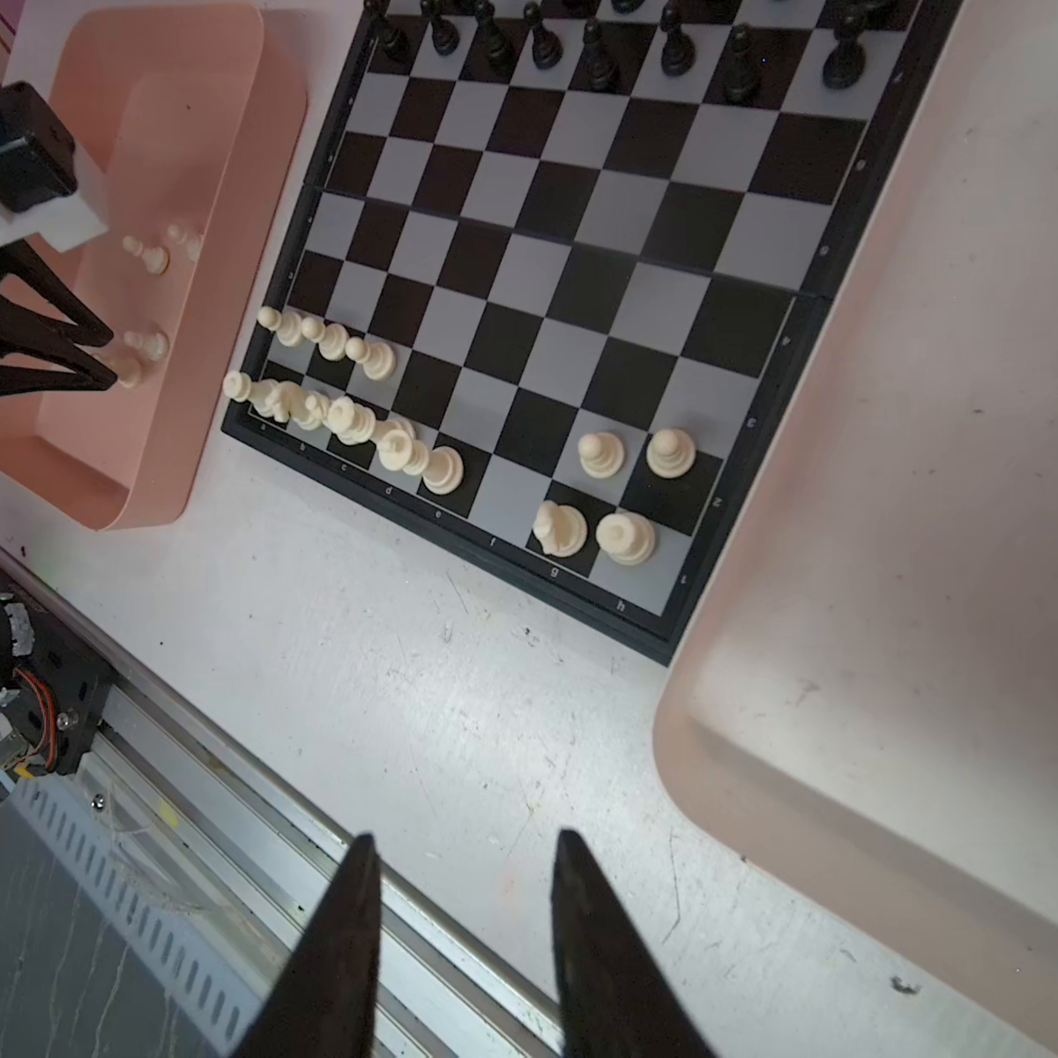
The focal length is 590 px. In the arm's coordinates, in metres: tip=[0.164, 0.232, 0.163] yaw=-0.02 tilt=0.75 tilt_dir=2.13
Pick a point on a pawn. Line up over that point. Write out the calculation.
Pawn: at (545, 41)
Where the gripper would land: (631, 717)
Offset right in the image: about -0.016 m
Offset up in the image: about 0.251 m
Image right, in the arm's axes = (cos(yaw), sin(yaw)) = (cos(-0.02), sin(-0.02)) = (1.000, -0.020)
Image up, in the arm's axes = (-sin(yaw), cos(yaw)) = (0.020, 1.000)
Move = offset right * image right + offset up * image up = -0.016 * (1.000, -0.020) + 0.251 * (0.020, 1.000) = (-0.011, 0.251) m
New position = tip + move = (0.164, 0.232) + (-0.011, 0.251) = (0.153, 0.483) m
Length of the move = sqrt((-0.011)^2 + 0.251^2) = 0.251 m
Lined up before moving (within 0.02 m)? 0.251 >= 0.02, so no
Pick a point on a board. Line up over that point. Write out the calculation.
Board: at (592, 255)
Where the gripper would land: (631, 717)
Offset right in the image: about -0.002 m
Offset up in the image: about 0.166 m
Image right, in the arm's axes = (cos(yaw), sin(yaw)) = (cos(-0.02), sin(-0.02)) = (1.000, -0.020)
Image up, in the arm's axes = (-sin(yaw), cos(yaw)) = (0.020, 1.000)
Move = offset right * image right + offset up * image up = -0.002 * (1.000, -0.020) + 0.166 * (0.020, 1.000) = (0.001, 0.166) m
New position = tip + move = (0.164, 0.232) + (0.001, 0.166) = (0.165, 0.398) m
Length of the move = sqrt(0.001^2 + 0.166^2) = 0.166 m
Lined up before moving (within 0.02 m)? 0.166 >= 0.02, so no
